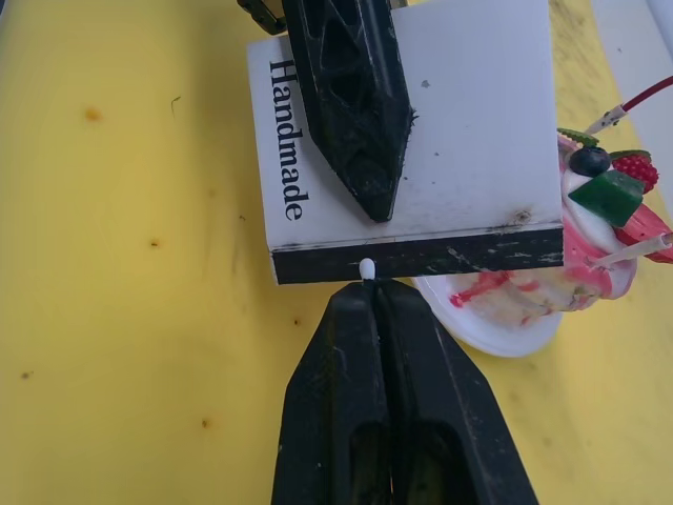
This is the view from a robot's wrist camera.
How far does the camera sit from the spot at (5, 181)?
13.7 centimeters
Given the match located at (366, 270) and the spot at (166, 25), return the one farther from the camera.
the spot at (166, 25)
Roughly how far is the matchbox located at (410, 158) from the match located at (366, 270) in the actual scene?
3.3 centimeters
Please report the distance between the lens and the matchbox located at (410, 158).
11.3 centimeters
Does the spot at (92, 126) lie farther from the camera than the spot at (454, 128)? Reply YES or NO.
YES
